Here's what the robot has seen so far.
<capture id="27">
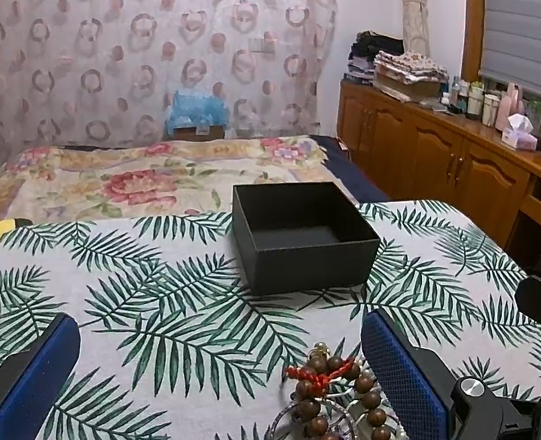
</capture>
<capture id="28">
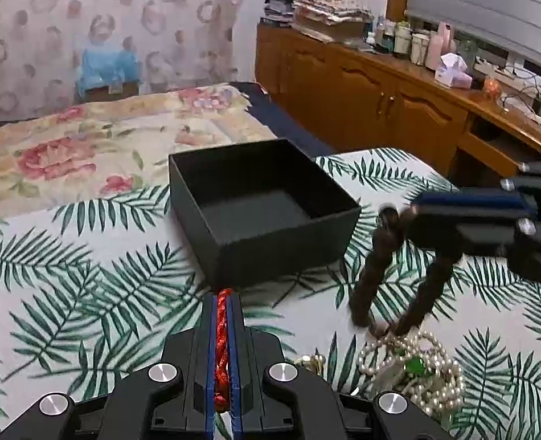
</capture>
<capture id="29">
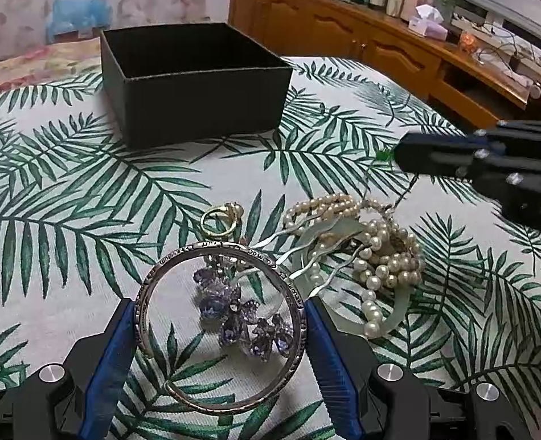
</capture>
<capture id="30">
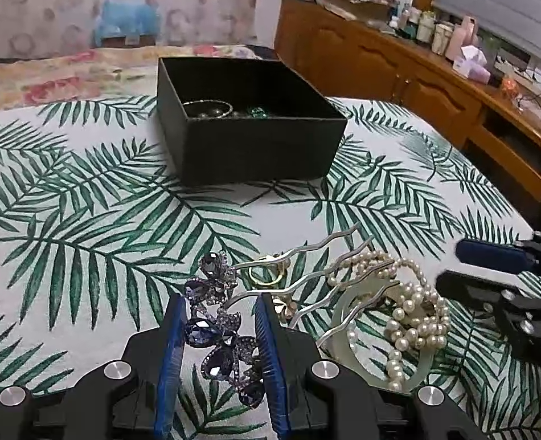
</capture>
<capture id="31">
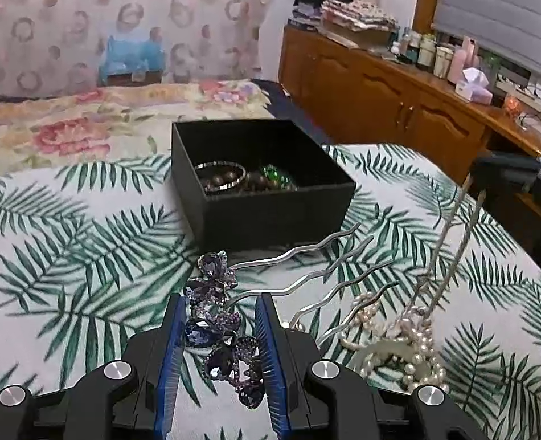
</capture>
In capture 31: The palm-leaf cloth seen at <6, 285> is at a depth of 199 millimetres.
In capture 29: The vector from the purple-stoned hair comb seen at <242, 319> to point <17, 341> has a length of 105 millimetres.
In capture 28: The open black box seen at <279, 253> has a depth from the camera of 265 millimetres.
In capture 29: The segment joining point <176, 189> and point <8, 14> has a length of 2008 millimetres.
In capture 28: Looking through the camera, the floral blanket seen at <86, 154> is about 956 millimetres away.
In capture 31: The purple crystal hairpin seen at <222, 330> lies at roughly 125 millimetres from the camera.
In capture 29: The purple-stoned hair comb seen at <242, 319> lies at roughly 147 millimetres from the camera.
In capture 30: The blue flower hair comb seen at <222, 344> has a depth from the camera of 124 millimetres.
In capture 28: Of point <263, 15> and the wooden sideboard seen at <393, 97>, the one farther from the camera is point <263, 15>.
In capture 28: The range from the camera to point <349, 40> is 1606 millimetres.
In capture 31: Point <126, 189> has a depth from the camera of 313 millimetres.
